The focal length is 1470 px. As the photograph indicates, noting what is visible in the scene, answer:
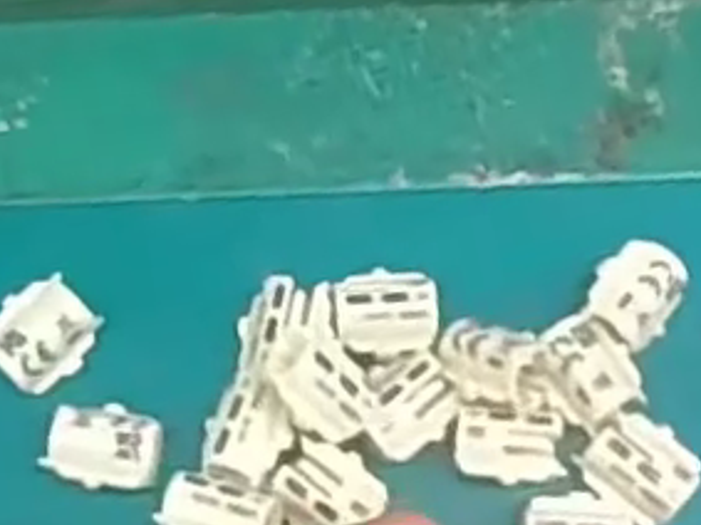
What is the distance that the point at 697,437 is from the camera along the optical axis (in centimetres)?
31.4

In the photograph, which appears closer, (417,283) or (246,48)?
(417,283)

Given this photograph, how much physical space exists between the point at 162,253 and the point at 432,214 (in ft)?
0.201

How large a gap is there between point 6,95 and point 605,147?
0.457ft

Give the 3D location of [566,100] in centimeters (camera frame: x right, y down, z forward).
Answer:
(5.0, -3.8, 34.2)

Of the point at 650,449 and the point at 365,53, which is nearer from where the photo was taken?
the point at 650,449

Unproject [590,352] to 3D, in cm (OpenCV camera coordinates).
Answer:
(5.0, 1.9, 31.0)

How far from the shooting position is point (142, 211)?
32.8cm

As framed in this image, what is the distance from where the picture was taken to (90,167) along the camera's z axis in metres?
0.334

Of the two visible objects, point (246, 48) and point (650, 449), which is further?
point (246, 48)

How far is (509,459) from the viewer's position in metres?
0.302

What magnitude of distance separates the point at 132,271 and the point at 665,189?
12.1 centimetres

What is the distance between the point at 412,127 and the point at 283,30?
1.55 inches

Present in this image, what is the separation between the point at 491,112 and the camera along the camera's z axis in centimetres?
34.0

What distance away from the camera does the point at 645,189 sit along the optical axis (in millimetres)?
336

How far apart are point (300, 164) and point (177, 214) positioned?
1.19 inches

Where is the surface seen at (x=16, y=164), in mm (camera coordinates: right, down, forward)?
(-76, -22, 334)

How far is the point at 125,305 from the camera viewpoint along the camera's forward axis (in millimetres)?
320

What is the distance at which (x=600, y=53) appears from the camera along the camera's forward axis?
34.8 cm

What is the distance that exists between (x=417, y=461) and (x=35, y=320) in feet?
0.278

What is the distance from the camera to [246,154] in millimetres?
335
